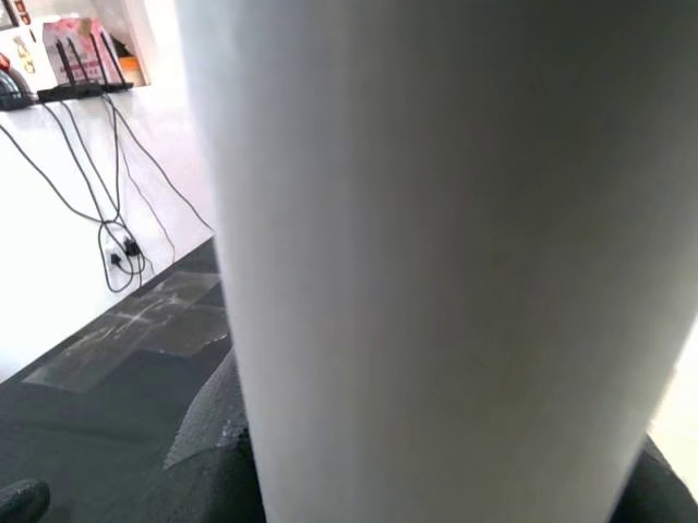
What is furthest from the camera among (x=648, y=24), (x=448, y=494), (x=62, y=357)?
(x=62, y=357)

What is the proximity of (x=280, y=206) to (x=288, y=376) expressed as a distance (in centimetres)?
2.2

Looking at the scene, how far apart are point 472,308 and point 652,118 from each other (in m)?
0.024

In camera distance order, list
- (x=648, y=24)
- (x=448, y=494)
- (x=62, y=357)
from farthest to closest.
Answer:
(x=62, y=357) > (x=448, y=494) > (x=648, y=24)

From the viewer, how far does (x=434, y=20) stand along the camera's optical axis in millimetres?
38

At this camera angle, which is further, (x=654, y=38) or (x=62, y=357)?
(x=62, y=357)

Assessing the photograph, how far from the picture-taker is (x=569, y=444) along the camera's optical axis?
0.185ft

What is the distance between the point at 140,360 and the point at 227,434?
1.016ft

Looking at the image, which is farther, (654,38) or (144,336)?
(144,336)

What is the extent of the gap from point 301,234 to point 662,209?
3.7 cm

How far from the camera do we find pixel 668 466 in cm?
6.3

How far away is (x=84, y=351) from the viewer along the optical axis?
353mm

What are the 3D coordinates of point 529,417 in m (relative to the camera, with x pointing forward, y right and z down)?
(0.053, 0.022, 0.019)

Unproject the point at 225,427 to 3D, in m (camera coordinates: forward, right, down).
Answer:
(0.064, -0.018, 0.025)

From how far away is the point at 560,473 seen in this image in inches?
2.31

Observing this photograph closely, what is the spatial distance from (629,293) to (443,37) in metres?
0.034

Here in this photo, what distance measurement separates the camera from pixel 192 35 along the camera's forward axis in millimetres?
47

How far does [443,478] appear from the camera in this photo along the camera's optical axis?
57 mm

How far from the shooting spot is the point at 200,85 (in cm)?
5.0

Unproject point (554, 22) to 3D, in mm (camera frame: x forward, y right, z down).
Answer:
(37, 17, -20)

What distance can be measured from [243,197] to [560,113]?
0.111 feet

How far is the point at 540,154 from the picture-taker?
0.133ft

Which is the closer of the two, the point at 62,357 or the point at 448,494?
the point at 448,494
